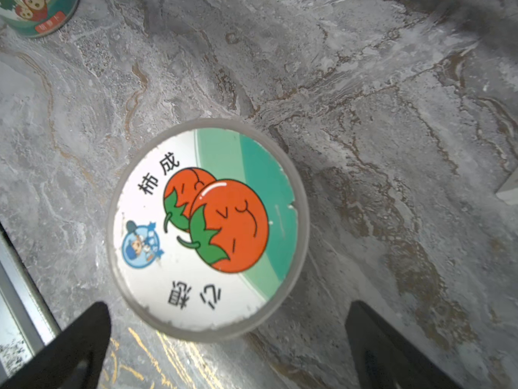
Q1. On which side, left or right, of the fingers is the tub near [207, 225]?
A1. Left

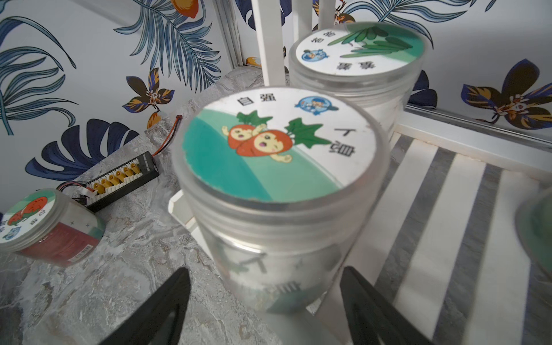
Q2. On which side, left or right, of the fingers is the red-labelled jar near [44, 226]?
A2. Left

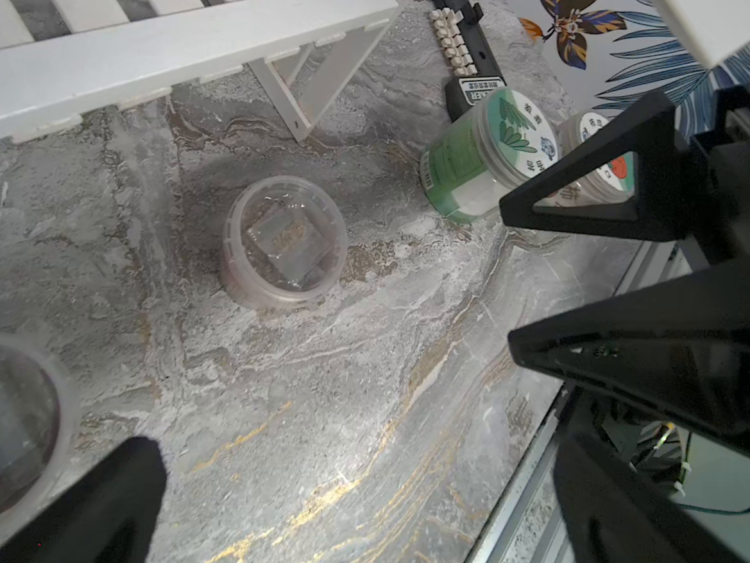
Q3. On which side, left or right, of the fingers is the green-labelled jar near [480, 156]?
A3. Right

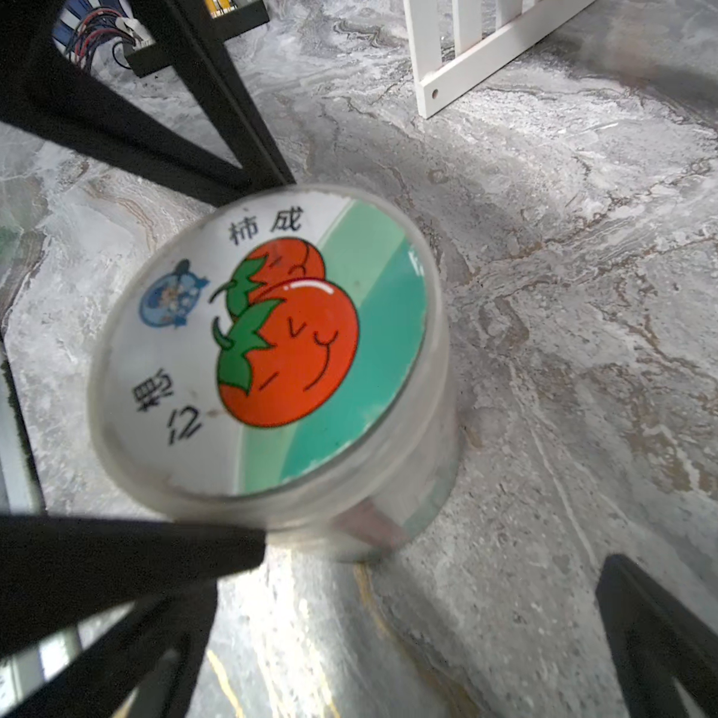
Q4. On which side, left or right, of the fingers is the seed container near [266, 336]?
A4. Left

